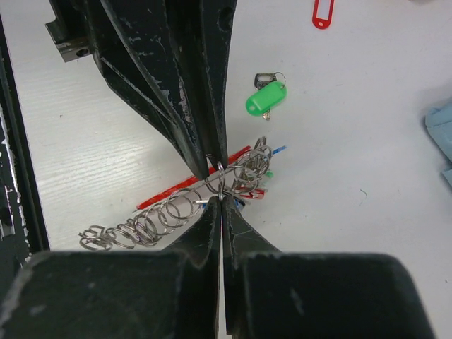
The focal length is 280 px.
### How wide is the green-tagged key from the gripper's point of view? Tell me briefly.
To fit around the green-tagged key, the fingers should spread 22 millimeters.

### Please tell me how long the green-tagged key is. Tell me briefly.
Tip to tip, the green-tagged key measures about 49 millimeters.

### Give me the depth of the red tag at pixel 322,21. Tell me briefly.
The camera sees the red tag at pixel 322,21 at a depth of 318 millimeters.

